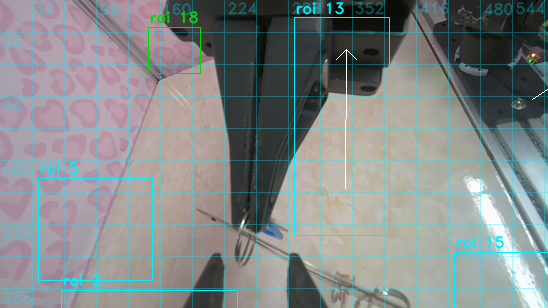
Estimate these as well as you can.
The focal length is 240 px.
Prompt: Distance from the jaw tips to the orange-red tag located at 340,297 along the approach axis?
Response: 11.3cm.

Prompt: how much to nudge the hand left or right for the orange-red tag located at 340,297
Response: Right 10.9cm.

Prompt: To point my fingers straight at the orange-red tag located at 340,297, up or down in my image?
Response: Down.

